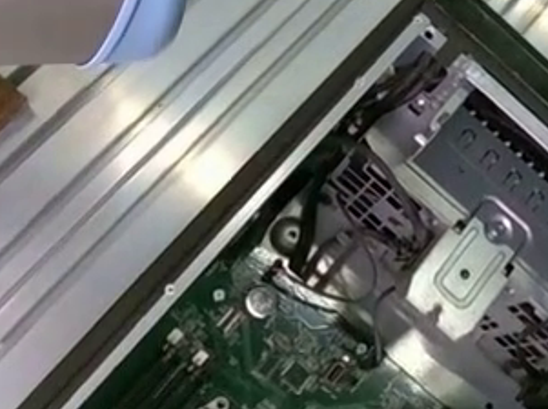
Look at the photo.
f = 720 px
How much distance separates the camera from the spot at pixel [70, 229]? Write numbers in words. four hundred eighty-three millimetres
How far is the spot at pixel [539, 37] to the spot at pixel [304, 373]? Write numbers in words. three hundred forty-six millimetres
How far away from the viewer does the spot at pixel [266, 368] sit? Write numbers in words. four hundred fifty-eight millimetres
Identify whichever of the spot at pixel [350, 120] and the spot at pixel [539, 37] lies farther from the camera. the spot at pixel [539, 37]
